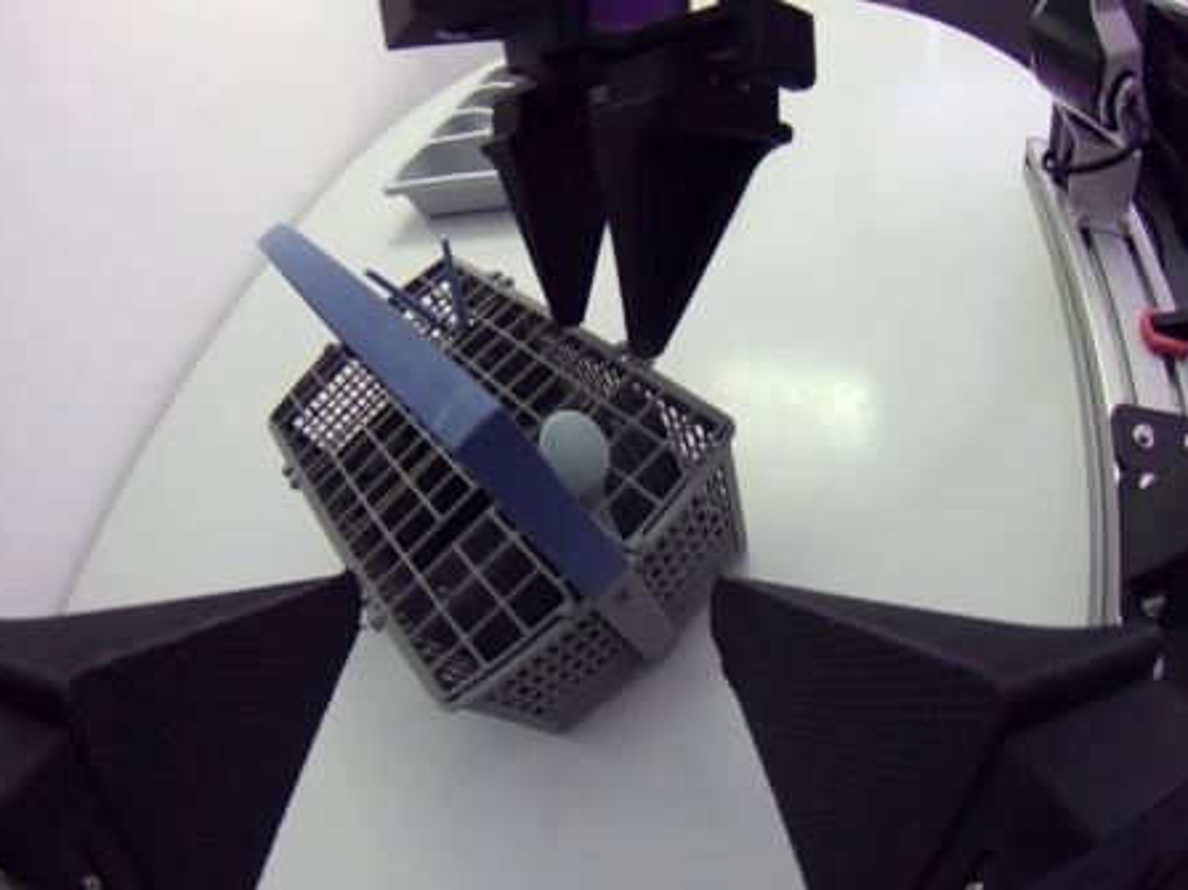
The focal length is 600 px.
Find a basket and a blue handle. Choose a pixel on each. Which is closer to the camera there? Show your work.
Basket: pixel (519, 649), depth ~ 20.6 cm
Blue handle: pixel (447, 402), depth ~ 14.5 cm
Depths: 14.5 < 20.6
Answer: blue handle
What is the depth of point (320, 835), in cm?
29.6
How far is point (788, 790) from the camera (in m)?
0.067
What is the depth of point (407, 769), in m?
0.305
